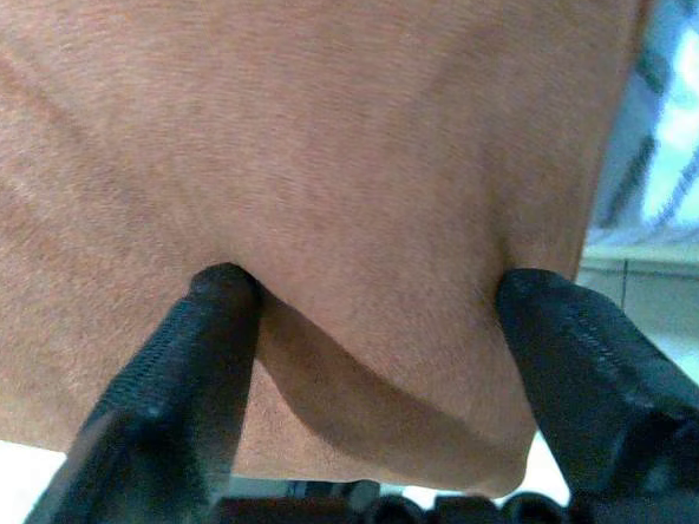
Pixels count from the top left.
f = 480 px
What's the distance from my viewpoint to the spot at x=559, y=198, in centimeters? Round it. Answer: Roughly 9 cm.
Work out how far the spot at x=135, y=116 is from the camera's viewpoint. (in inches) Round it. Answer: Roughly 3 in.
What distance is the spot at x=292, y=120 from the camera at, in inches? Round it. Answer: Roughly 3 in.
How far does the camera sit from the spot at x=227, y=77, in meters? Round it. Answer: Roughly 0.08 m.
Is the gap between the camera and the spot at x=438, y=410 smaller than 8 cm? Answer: No.
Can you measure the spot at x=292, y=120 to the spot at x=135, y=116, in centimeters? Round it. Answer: Roughly 3 cm.
